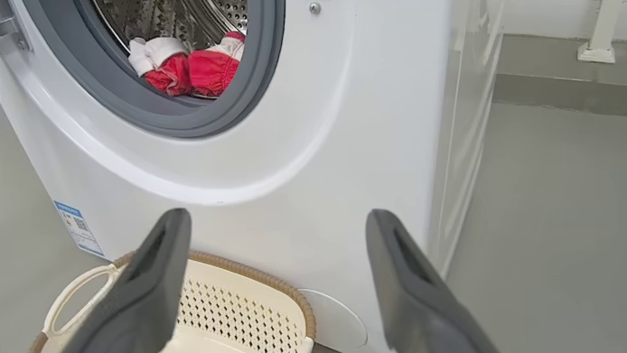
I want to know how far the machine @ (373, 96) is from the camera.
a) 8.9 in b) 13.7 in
b
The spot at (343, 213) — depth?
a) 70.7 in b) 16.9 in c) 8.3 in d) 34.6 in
b
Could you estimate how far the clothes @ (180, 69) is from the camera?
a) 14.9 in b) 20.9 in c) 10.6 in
b
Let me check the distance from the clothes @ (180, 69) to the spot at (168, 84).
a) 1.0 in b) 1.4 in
a
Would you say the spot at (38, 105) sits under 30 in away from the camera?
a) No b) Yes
b
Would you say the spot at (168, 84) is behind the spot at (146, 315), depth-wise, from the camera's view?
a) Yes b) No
a
